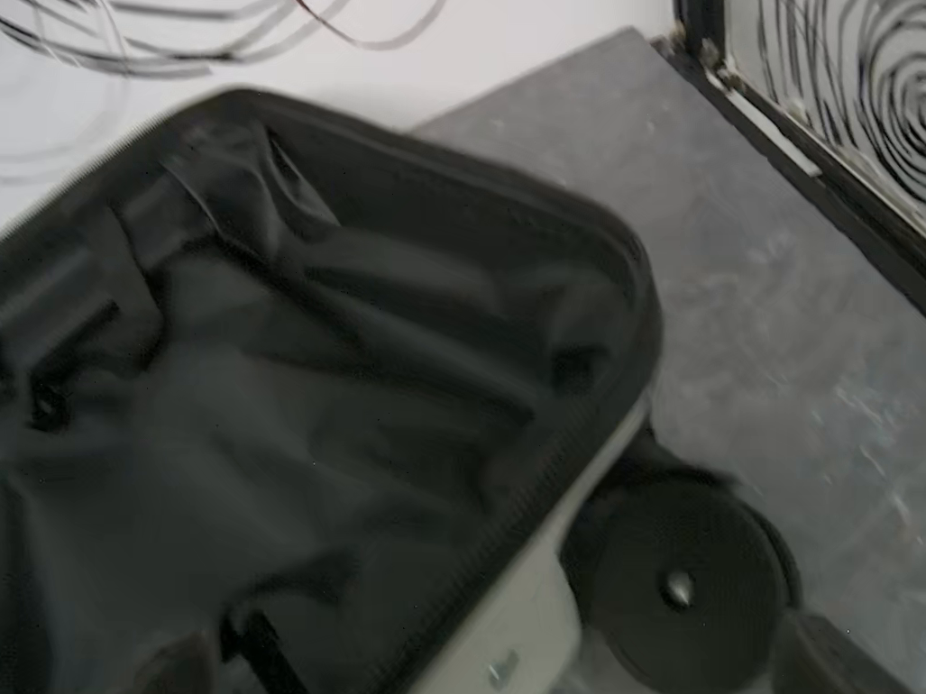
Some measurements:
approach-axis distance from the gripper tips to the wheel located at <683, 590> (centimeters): 6.2
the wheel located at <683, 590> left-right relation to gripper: right
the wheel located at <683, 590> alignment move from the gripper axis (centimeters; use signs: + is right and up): [5.5, -6.2]
